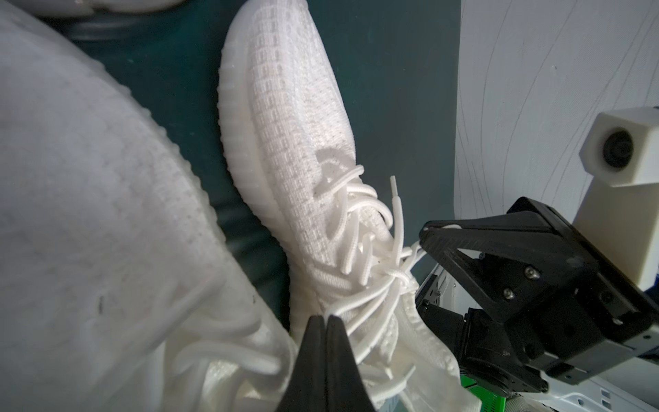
nearest pick (pixel [356, 216], pixel [98, 276]): Pixel [98, 276]
depth to pixel [149, 134]: 0.074 metres
lens-to-pixel [68, 262] distance: 0.063 metres
